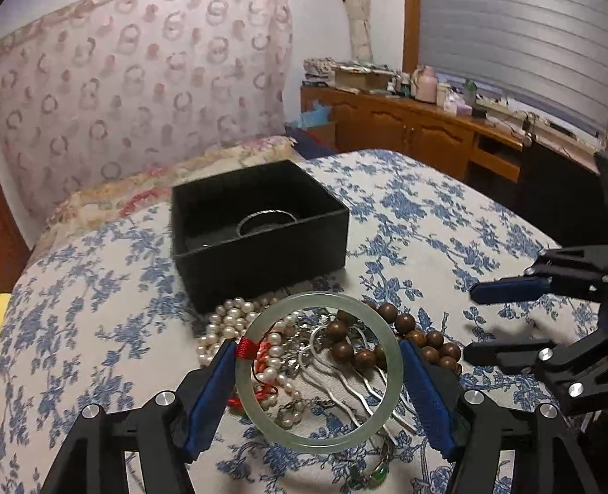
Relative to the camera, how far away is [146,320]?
0.20m

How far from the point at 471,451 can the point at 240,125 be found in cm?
226.8

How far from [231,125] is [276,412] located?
217.8 cm

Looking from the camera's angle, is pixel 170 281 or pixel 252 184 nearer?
pixel 170 281

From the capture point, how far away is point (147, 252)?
0.27 metres

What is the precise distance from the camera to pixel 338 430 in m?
0.13

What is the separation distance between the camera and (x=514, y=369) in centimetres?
10.5

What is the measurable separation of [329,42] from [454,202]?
235.5 centimetres

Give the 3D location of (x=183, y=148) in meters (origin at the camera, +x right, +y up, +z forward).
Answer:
(-0.907, 0.750, 1.870)

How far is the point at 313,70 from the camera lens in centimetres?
196.1

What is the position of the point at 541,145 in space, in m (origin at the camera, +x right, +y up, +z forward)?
(0.616, 0.291, 0.500)

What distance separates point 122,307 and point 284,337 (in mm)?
154

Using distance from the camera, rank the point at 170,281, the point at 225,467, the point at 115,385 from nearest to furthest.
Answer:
the point at 225,467 < the point at 115,385 < the point at 170,281

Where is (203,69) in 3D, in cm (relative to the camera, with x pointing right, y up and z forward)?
(-73.2, 128.9, 161.3)

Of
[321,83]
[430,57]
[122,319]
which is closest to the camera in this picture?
[122,319]

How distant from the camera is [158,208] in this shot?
1.124ft

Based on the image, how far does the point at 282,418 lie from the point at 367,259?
15.6 cm

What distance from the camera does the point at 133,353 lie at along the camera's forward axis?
16.9cm

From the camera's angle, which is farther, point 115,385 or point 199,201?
point 199,201

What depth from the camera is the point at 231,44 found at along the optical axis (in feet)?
5.22

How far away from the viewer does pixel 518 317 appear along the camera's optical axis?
0.18 meters

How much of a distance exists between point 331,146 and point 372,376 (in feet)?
6.53

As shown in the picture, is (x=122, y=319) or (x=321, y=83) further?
(x=321, y=83)
